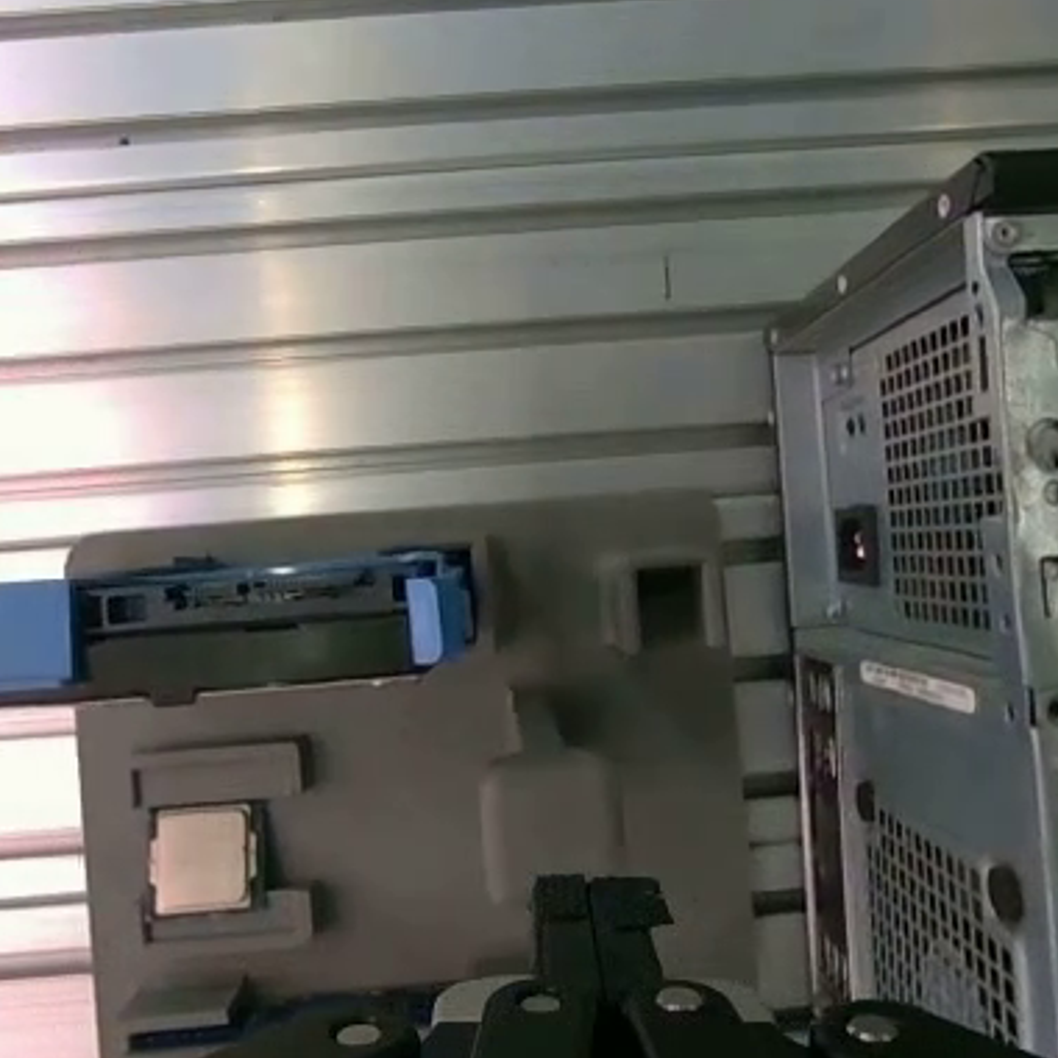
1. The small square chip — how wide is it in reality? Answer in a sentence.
To fit around the small square chip, the fingers should spread 3.4 centimetres.
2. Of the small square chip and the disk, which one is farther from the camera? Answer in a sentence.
In terms of distance to the camera, between the disk and the small square chip the larger belongs to the small square chip.
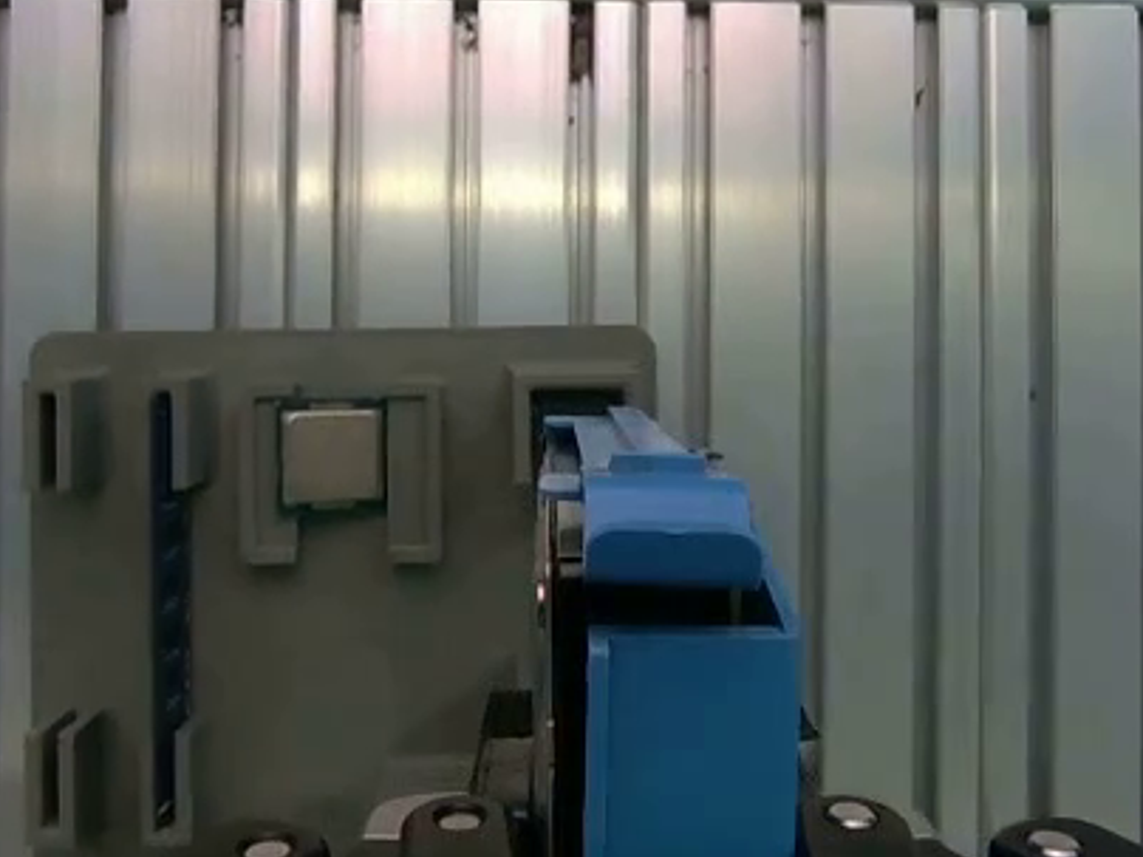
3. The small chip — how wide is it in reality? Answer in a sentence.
To fit around the small chip, the fingers should spread 3.2 centimetres.
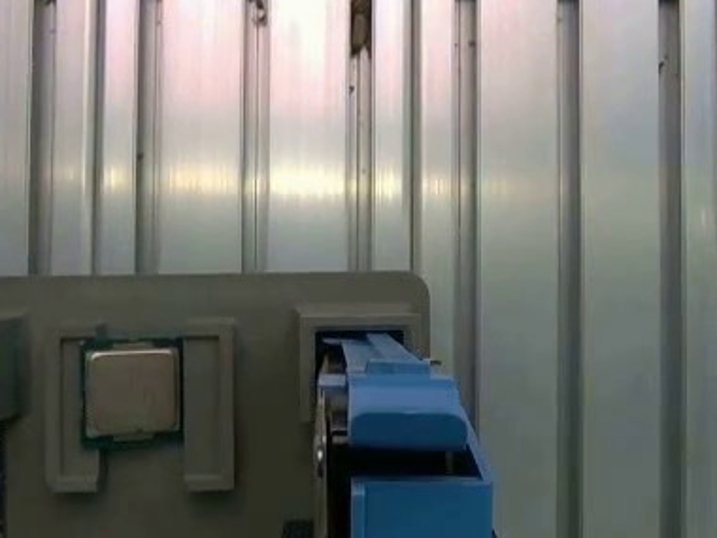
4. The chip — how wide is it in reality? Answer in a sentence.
To fit around the chip, the fingers should spread 3.3 centimetres.
